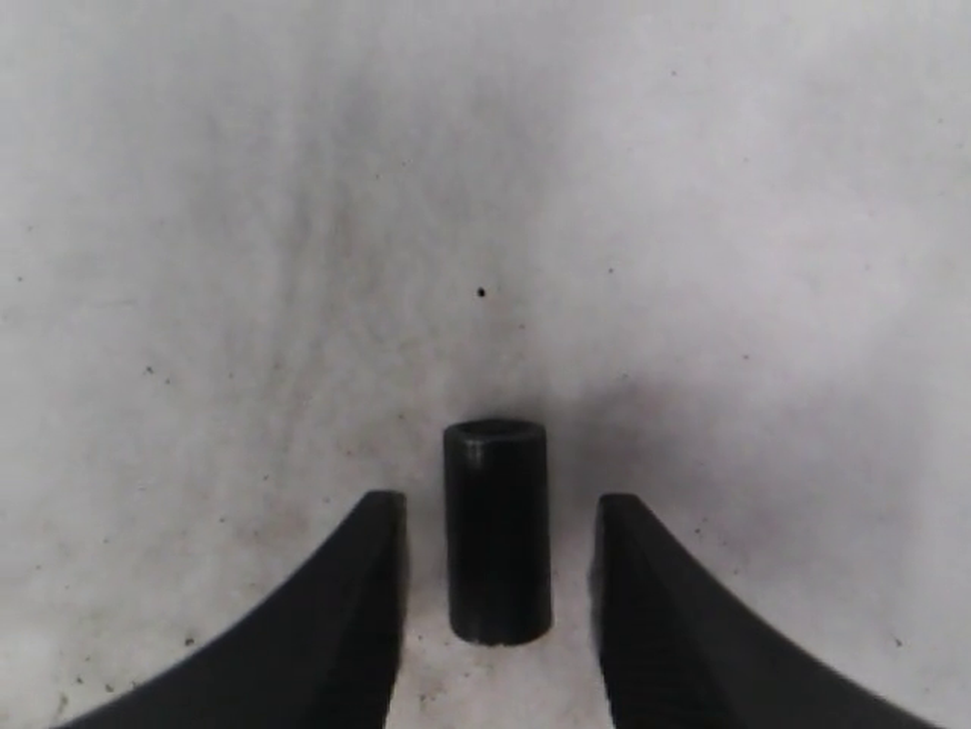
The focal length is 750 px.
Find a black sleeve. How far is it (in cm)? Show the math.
Position in the image: (496, 529)
Opposite edges: (494, 419), (500, 644)
Span in pixels = √((500 − 494)² + (644 − 419)²) = 225 px
True span ≈ 3.7 cm
Distance from the camera = focal length × true span / span in pixels = 750 × 3.7 / 225 = 12.3 cm
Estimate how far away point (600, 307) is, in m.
0.135
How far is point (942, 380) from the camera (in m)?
0.138
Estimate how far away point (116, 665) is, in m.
0.139
